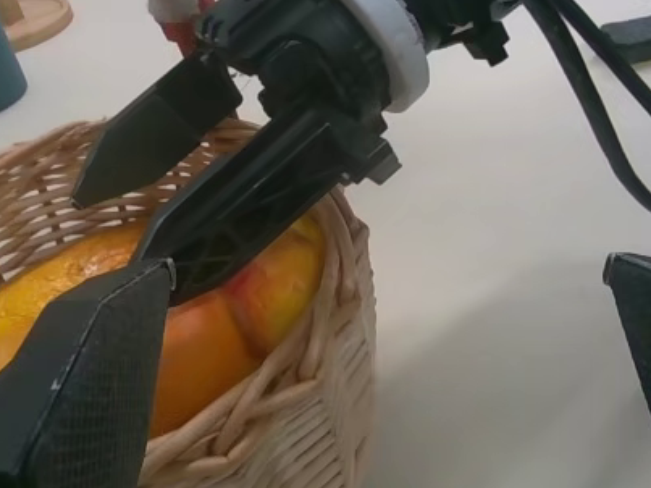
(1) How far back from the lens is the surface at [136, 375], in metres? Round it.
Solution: roughly 0.09 m
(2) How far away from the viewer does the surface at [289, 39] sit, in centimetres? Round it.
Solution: roughly 17 cm
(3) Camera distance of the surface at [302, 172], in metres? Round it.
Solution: roughly 0.17 m
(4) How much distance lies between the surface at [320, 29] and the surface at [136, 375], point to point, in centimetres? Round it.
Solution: roughly 12 cm
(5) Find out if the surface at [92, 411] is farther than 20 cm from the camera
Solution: nope
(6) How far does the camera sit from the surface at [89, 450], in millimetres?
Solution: roughly 69 mm
